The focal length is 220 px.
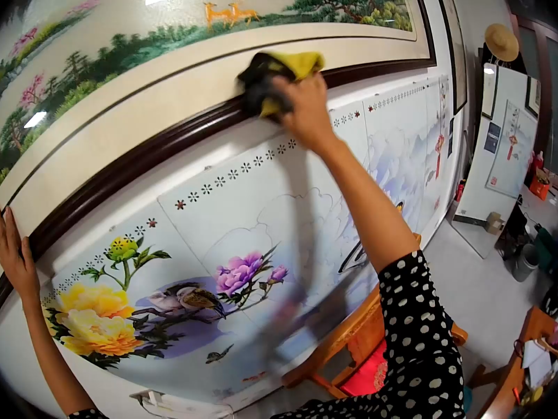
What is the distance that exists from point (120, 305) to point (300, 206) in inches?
17.91

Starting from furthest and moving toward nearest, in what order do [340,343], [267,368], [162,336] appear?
[267,368] > [340,343] > [162,336]

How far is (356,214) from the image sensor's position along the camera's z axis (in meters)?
0.315

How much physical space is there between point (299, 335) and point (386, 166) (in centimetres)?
72.9

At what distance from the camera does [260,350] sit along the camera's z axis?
658mm

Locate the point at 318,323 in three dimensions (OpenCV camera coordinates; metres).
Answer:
(0.165, 0.484, 0.810)

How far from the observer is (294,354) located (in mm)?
813

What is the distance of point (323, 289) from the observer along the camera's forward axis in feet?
2.320

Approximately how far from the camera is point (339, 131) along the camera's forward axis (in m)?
0.451

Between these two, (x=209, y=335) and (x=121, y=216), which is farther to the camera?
(x=209, y=335)

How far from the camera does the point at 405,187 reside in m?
0.781

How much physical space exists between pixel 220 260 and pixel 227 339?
11.91 inches

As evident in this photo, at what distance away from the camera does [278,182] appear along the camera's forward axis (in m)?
0.419

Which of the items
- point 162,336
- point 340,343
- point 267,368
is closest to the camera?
point 162,336

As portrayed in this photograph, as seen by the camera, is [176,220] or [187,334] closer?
[176,220]

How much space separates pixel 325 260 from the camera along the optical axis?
630mm

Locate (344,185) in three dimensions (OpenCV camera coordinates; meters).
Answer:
(0.099, -0.036, 0.316)

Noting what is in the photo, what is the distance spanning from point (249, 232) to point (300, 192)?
0.137m

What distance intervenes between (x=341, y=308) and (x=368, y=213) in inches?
28.77

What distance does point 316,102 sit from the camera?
30.1 centimetres

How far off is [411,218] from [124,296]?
47.75 inches

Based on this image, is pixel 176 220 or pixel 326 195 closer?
pixel 176 220

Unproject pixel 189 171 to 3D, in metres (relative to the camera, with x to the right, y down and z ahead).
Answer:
(-0.147, -0.061, 0.329)
